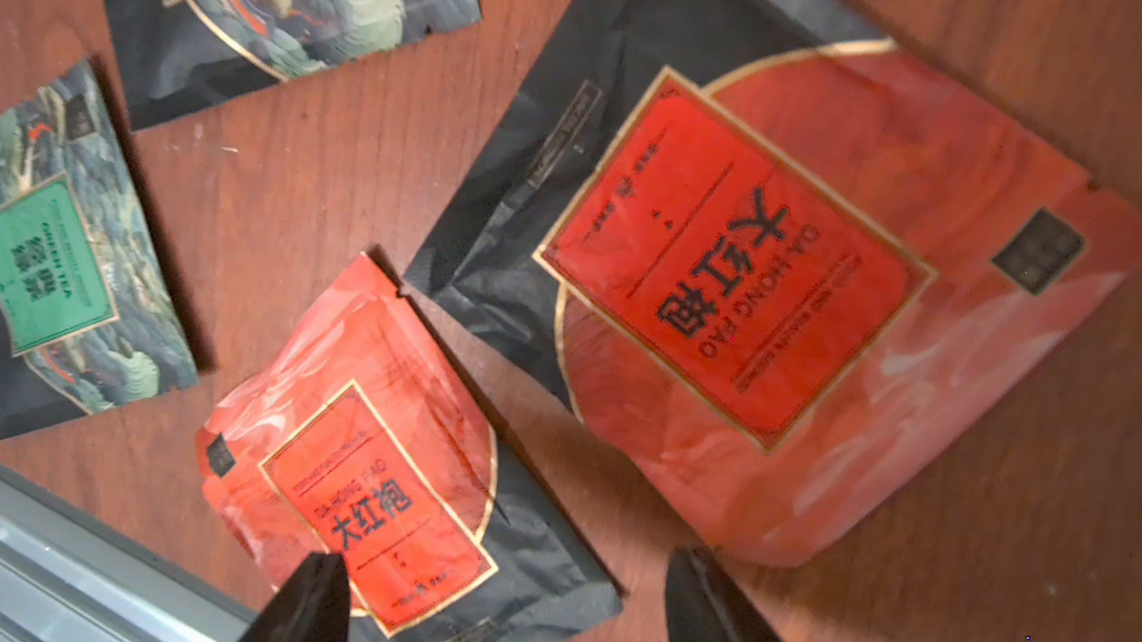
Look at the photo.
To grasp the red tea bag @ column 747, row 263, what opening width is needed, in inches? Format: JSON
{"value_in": 4}
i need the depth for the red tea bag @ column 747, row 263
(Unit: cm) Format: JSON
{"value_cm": 10}
